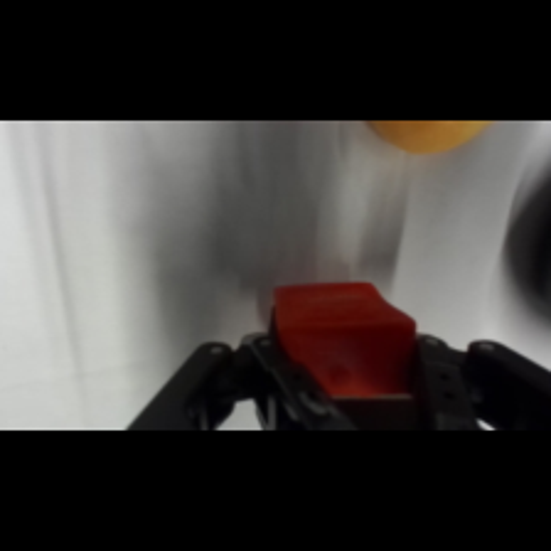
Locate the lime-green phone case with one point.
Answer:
not in frame
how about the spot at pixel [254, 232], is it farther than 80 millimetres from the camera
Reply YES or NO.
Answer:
YES
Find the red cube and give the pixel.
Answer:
[340, 330]
